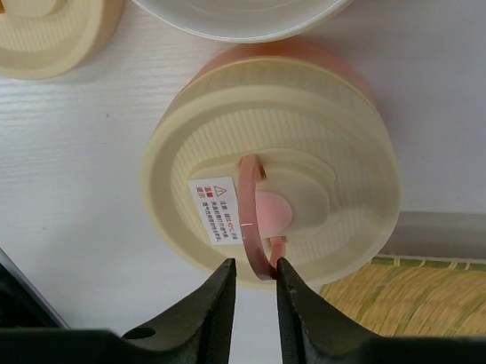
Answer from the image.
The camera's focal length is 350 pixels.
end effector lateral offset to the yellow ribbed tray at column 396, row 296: right 0.108 m
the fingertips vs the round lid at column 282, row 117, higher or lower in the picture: lower
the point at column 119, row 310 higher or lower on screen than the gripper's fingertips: lower
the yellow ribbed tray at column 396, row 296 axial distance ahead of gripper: 0.044 m
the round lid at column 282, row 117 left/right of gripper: right
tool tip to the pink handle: 0.039 m
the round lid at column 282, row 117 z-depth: 0.130 m
